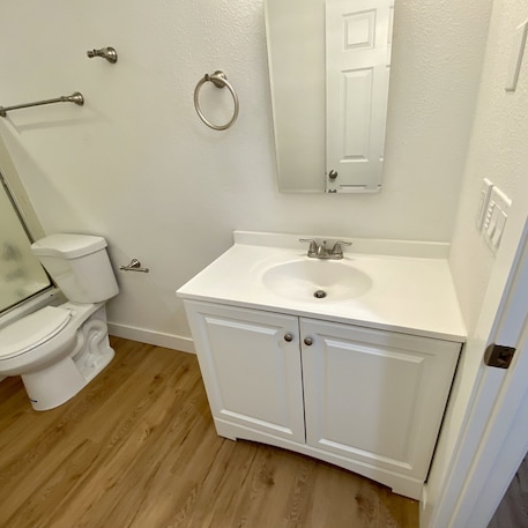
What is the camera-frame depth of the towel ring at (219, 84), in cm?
116.3
